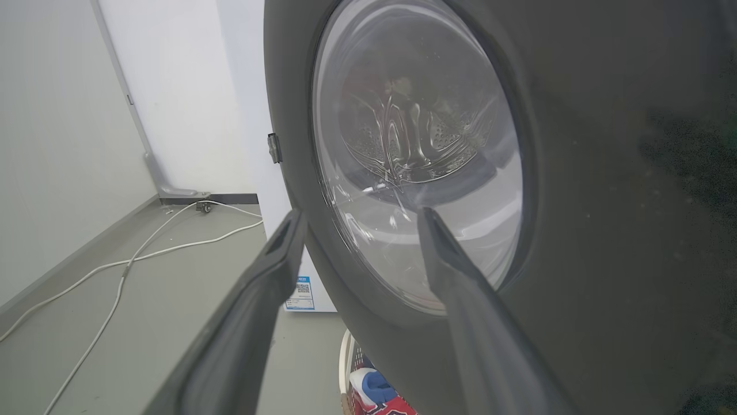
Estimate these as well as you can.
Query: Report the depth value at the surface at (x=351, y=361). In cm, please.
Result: Roughly 45.2 cm
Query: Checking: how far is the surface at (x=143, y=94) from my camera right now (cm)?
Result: Roughly 101.2 cm
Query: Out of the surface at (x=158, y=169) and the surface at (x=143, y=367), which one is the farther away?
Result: The surface at (x=158, y=169)
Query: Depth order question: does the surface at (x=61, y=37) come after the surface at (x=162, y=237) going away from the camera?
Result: No
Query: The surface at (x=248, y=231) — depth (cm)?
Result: Roughly 104.2 cm
